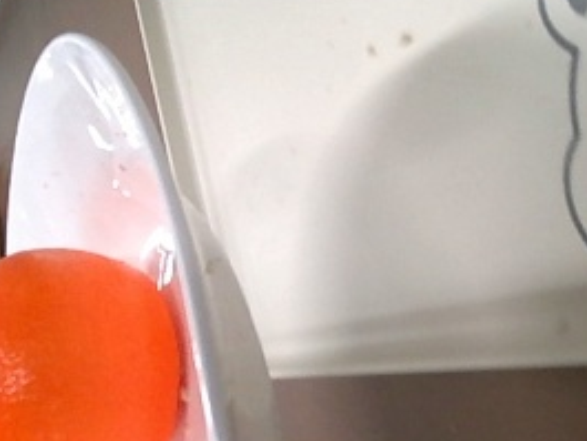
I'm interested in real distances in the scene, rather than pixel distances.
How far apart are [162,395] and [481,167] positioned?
0.391 ft

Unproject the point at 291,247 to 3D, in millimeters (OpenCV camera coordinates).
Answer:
(-1, 12, 372)

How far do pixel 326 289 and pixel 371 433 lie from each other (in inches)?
2.41

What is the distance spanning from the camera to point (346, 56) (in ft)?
1.03

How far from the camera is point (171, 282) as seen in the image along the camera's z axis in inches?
8.97

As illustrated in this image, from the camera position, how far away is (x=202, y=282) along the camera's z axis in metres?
0.15

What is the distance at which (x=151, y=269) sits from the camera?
0.768 ft

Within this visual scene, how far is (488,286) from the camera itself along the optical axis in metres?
0.26

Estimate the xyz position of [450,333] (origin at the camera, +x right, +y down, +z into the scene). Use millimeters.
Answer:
(52, 38, 284)

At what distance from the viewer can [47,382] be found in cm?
19.7

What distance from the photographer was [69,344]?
0.20 m

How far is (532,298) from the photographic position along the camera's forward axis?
9.78 inches

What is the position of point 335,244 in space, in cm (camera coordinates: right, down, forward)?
(1.7, 1.0, 34.0)

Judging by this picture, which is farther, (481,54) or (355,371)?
(355,371)

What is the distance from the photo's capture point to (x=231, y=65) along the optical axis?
0.40 m

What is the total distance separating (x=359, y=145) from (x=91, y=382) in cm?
15.1

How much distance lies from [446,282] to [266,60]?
0.449 ft

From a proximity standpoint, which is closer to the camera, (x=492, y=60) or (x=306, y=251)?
(x=492, y=60)

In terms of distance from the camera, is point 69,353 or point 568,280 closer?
point 69,353

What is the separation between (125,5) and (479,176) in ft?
1.03

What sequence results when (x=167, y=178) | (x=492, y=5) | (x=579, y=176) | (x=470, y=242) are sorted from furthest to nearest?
(x=470, y=242)
(x=492, y=5)
(x=579, y=176)
(x=167, y=178)

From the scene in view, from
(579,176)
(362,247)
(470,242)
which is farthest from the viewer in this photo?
(362,247)

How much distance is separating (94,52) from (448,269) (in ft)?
0.45
